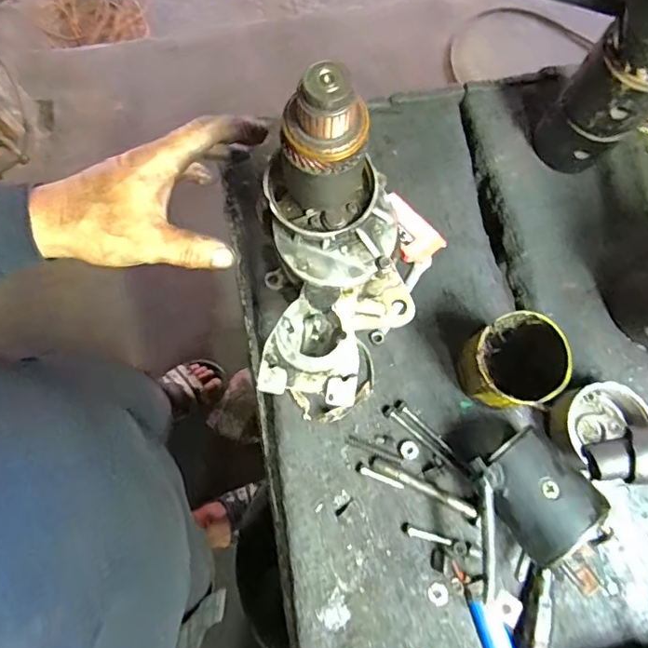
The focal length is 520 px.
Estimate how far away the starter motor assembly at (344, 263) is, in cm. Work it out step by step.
Opposite edges: (338, 64), (329, 420)
Actual size ~ 26.6 cm
Apparent size = sqrt((338 - 329)**2 + (420 - 64)**2) = 356 px
Distance from the camera = focal length * actual size / apparent size = 520 * 26.6 / 356 = 38.9 cm
